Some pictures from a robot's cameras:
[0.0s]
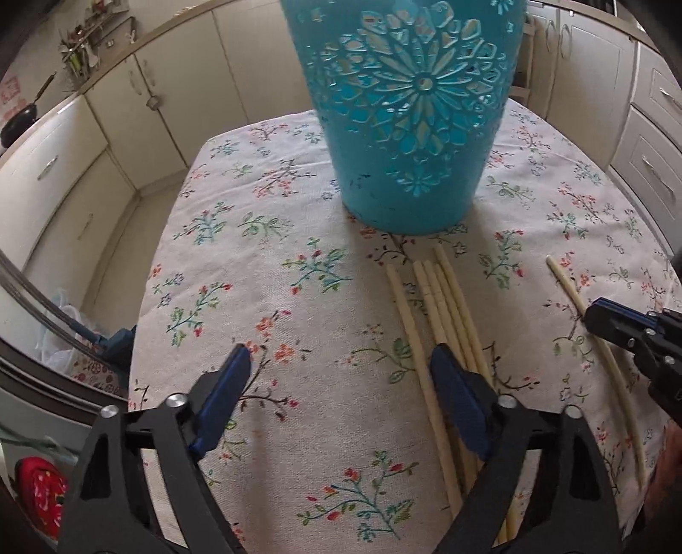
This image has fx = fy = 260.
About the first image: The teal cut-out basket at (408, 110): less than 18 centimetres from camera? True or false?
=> True.
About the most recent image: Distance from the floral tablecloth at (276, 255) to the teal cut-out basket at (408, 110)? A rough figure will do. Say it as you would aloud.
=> Twelve centimetres.
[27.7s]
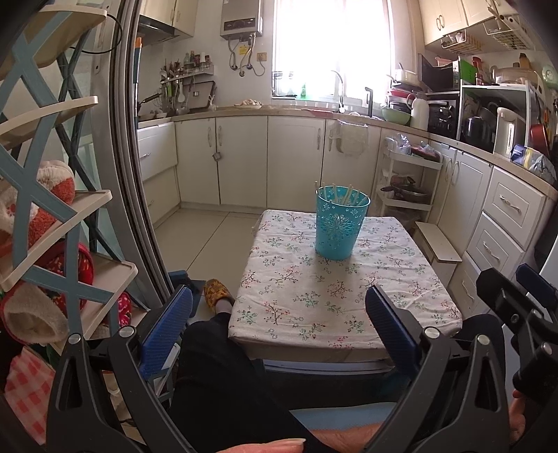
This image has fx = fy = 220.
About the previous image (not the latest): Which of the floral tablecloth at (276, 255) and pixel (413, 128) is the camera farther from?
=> The floral tablecloth at (276, 255).
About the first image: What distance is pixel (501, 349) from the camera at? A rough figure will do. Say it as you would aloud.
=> Eleven centimetres.
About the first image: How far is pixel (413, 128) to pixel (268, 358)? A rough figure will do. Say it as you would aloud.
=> Thirteen centimetres.
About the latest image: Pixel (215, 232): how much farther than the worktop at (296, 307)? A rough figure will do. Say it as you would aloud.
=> One hundred three centimetres.
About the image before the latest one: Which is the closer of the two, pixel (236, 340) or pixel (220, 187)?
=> Pixel (236, 340).
